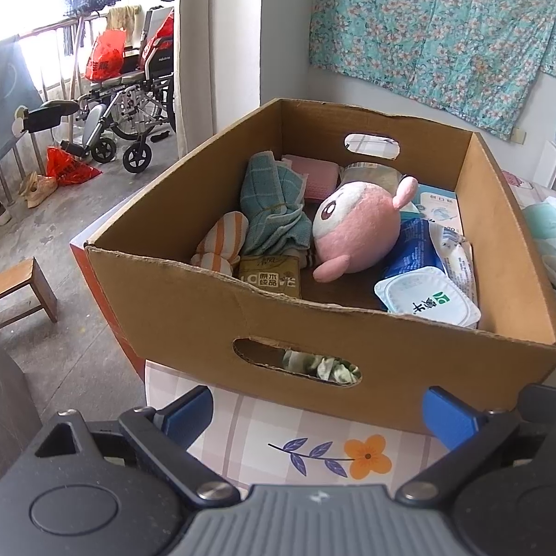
Scanning the image right to left, which of the pink plush toy or the gold packet at (269, 278) would the arm reach last? the gold packet
For someone standing opposite the camera and facing it, is the gold packet at (269, 278) to their right or left of the pink plush toy? right
If this picture were projected onto a screen, which side would the blue wipes pack be on for the audience in front: left or right? right
